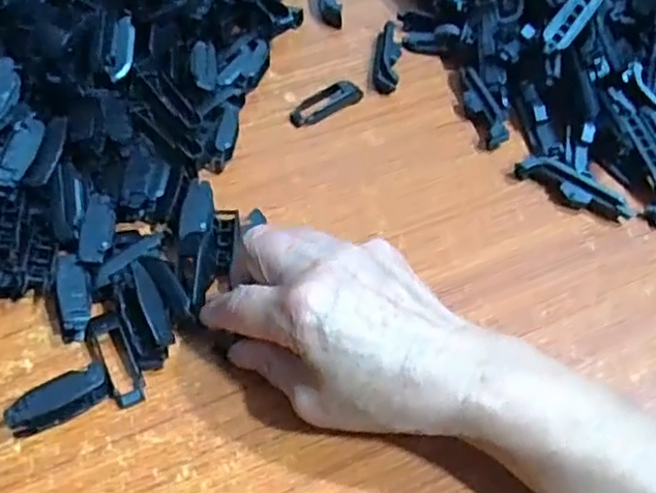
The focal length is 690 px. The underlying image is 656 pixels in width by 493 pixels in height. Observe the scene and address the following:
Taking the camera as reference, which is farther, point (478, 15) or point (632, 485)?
point (478, 15)

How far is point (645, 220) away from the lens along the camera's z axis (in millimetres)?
436

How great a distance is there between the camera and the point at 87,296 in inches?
14.86

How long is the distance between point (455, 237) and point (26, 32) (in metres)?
0.292

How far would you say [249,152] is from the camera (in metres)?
0.465

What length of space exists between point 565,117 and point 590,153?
30 mm

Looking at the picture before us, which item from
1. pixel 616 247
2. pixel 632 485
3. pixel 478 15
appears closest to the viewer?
pixel 632 485

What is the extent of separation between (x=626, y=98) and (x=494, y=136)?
0.096m

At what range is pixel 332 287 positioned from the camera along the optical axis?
300mm

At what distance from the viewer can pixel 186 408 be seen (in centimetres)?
35.0

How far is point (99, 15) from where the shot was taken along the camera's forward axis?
0.460 m

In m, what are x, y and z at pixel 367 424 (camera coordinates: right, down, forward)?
(0.018, 0.078, 0.304)

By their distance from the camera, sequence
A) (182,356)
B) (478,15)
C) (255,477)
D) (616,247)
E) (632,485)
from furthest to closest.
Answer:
1. (478,15)
2. (616,247)
3. (182,356)
4. (255,477)
5. (632,485)

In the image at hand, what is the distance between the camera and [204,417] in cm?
34.7

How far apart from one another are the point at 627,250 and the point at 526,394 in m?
0.180

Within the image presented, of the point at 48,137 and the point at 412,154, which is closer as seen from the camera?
the point at 48,137

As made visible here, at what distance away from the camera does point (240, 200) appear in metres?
0.437

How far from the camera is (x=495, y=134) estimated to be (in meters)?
0.464

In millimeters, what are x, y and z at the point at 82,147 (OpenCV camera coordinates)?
(-149, -60, 418)

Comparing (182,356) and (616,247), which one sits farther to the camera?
(616,247)

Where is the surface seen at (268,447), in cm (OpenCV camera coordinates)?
(-2.9, 9.9, 33.9)

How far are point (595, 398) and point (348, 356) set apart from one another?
0.353 ft

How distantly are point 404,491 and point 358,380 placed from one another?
7.0cm
